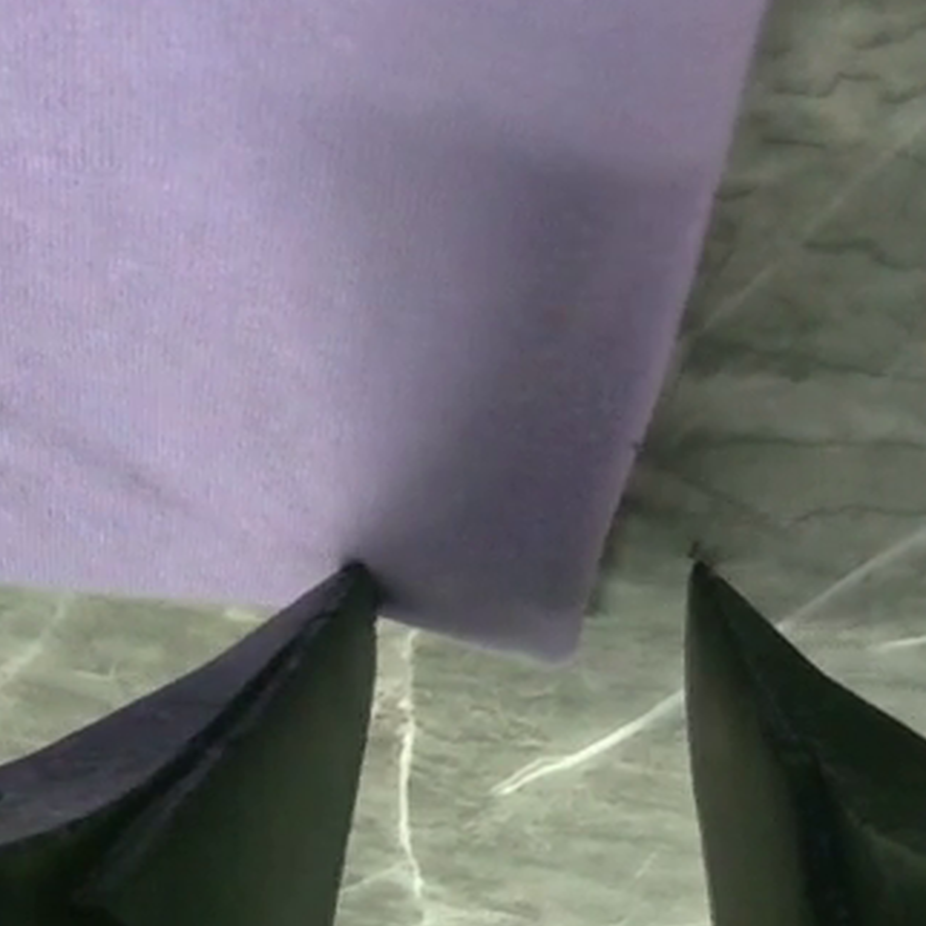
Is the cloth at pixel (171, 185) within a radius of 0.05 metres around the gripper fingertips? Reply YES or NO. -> NO
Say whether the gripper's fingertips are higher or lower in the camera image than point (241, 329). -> lower
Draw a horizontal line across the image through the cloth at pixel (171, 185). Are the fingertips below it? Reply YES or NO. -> YES
